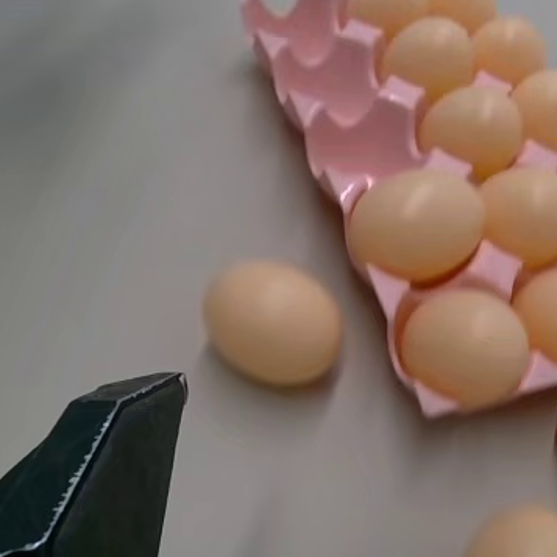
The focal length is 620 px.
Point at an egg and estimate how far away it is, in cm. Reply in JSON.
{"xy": [272, 319], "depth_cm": 19.8}
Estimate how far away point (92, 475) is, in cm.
6.4
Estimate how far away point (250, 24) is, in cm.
29.2
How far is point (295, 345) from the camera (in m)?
0.198
